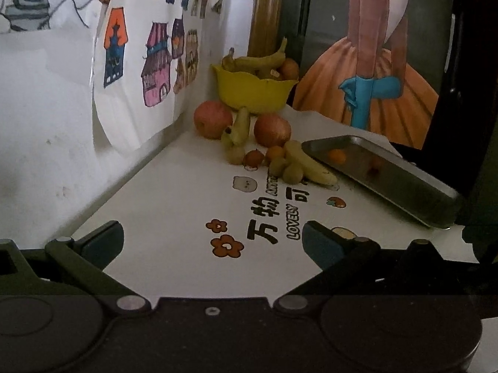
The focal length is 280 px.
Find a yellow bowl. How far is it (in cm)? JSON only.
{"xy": [239, 89], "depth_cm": 61.0}
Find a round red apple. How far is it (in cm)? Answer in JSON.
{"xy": [212, 116], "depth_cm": 46.5}
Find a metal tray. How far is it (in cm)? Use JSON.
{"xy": [372, 166], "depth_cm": 46.5}
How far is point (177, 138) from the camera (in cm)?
46.9
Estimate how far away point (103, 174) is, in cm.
29.0
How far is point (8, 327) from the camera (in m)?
0.04
